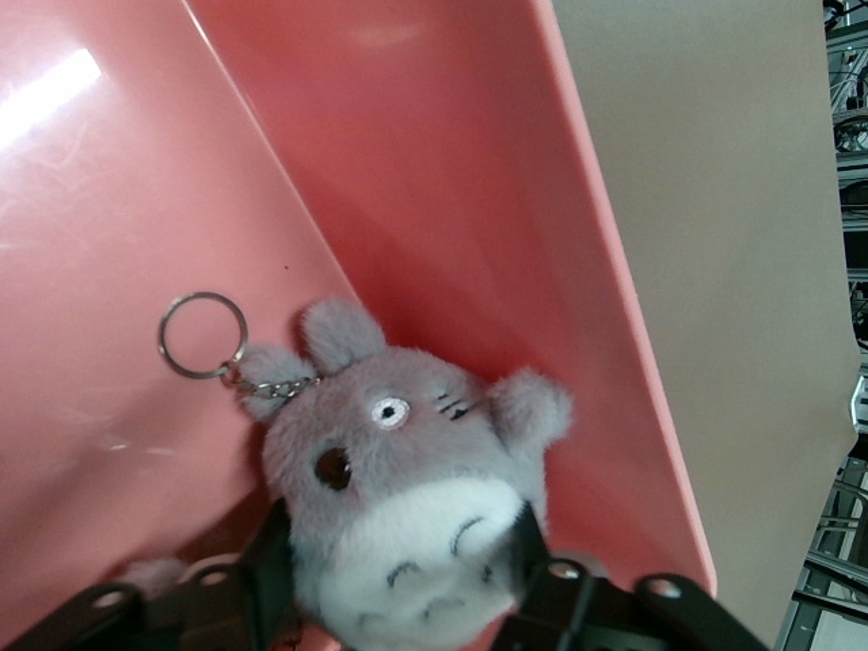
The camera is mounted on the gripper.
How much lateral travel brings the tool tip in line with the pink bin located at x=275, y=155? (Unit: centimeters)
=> Left 3.7 cm.
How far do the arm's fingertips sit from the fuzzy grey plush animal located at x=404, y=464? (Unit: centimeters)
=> 4.3 cm.
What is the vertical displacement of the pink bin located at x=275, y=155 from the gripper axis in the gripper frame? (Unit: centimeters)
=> Up 11.1 cm.
